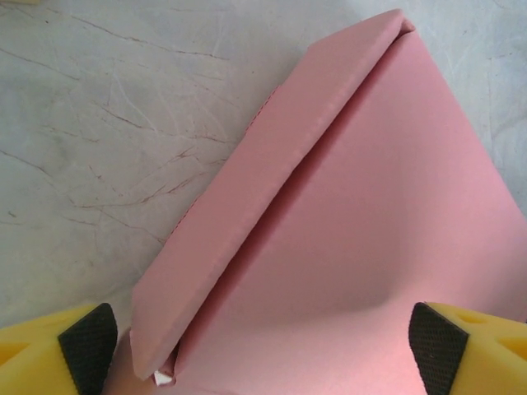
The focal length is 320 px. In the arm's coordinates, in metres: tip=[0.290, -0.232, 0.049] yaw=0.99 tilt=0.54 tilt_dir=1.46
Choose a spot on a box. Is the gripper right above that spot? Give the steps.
Box: at (362, 214)
Spot straight below the gripper: (261, 320)
Offset right in the picture ≈ 0.024 m
Offset up in the picture ≈ 0.031 m
Picture right, in the arm's axes = (cos(yaw), sin(yaw)) = (cos(0.99), sin(0.99)) = (0.549, 0.836)
Picture up, in the arm's axes = (-sin(yaw), cos(yaw)) = (-0.836, 0.549)
Move = offset right × picture right + offset up × picture up = 0.024 × (0.549, 0.836) + 0.031 × (-0.836, 0.549) = (-0.013, 0.037) m
New position = tip + move = (0.290, -0.232) + (-0.013, 0.037) = (0.277, -0.195) m
Distance to move = √((-0.013)² + 0.037²) = 0.039 m
Lined up (within 0.02 m)? 0.039 ≥ 0.02, so no
